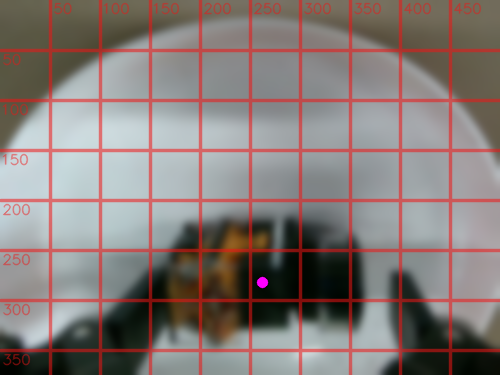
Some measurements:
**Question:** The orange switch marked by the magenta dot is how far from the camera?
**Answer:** 123mm

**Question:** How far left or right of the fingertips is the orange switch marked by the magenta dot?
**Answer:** 5mm to the left

